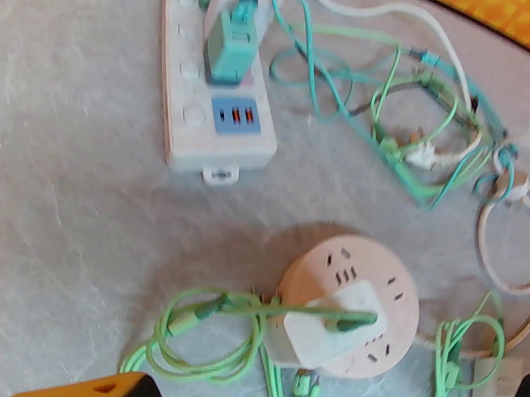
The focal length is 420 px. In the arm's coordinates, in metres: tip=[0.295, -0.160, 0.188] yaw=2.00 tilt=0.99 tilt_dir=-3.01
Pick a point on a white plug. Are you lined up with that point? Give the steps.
White plug: at (321, 334)
Spot straight below the gripper: (194, 373)
Gap right in the image ≈ 0.056 m
Gap up in the image ≈ 0.024 m
Image right, in the arm's axes = (cos(yaw), sin(yaw)) = (cos(2.00), sin(2.00)) = (-0.416, 0.909)
Image up, in the arm's axes = (-sin(yaw), cos(yaw)) = (-0.909, -0.416)
Move = gap right · image right + gap up · image up = 0.056 · (-0.416, 0.909) + 0.024 · (-0.909, -0.416) = (-0.045, 0.041) m
Goal = tip + move = (0.295, -0.160) + (-0.045, 0.041) = (0.250, -0.119) m
Distance to move = √((-0.045)² + 0.041²) = 0.061 m
Lined up (within 0.02 m)? 0.061 ≥ 0.02, so no
